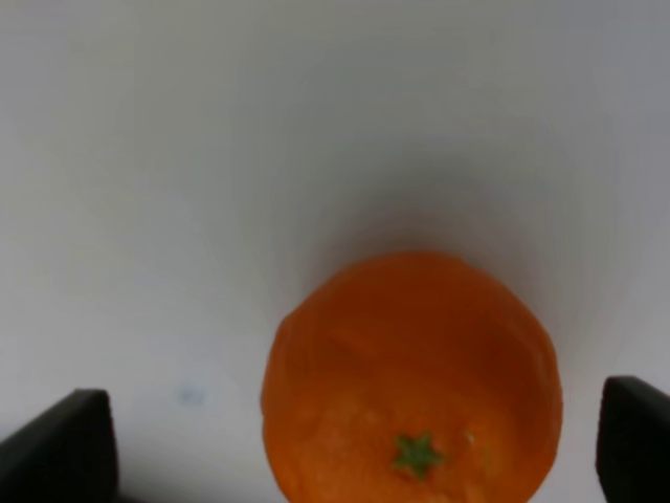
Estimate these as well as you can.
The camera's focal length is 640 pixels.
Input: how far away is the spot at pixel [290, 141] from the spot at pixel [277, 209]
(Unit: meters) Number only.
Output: 0.020
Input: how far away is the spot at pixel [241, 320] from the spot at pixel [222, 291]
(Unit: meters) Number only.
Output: 0.011
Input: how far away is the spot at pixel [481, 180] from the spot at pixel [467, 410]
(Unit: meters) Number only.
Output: 0.072
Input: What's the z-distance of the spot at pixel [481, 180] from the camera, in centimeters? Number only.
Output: 18.4
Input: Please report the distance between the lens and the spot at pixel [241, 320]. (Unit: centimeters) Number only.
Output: 20.0
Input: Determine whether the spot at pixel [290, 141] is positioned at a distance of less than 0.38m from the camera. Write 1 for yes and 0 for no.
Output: 1
